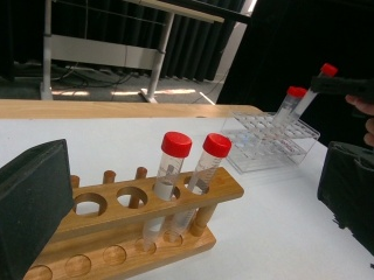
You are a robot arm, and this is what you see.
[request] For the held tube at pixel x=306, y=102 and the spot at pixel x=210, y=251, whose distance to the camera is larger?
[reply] The held tube at pixel x=306, y=102
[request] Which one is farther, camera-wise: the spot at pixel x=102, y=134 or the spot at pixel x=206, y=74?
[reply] The spot at pixel x=206, y=74
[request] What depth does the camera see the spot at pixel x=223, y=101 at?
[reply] 1.716m
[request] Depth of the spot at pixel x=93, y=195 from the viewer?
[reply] 0.175m
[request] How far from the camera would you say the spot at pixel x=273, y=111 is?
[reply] 1.485m
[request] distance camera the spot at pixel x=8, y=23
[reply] 1.241m
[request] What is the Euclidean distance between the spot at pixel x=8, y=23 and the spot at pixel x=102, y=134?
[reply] 1.307m
